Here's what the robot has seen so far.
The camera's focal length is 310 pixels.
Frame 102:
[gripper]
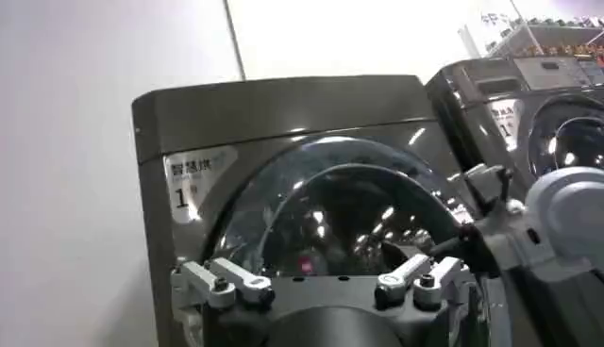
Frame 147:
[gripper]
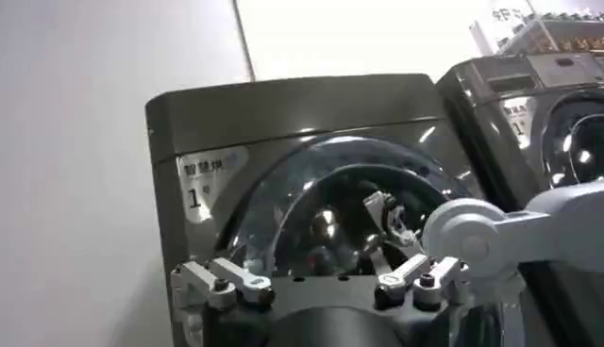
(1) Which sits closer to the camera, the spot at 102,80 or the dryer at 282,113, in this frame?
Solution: the dryer at 282,113
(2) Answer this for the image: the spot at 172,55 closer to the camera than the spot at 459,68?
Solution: no
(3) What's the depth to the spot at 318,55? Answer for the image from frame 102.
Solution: approximately 177.6cm
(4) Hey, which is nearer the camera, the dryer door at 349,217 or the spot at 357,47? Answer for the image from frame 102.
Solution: the dryer door at 349,217
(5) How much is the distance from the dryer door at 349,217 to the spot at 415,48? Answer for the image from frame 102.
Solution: approximately 182.6cm
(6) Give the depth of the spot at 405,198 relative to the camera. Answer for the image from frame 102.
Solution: approximately 59.3cm
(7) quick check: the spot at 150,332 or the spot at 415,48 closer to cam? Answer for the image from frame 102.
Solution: the spot at 150,332
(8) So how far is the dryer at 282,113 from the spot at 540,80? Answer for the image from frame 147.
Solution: approximately 75.8cm
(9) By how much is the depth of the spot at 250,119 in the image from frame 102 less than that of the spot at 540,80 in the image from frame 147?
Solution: 27.6cm
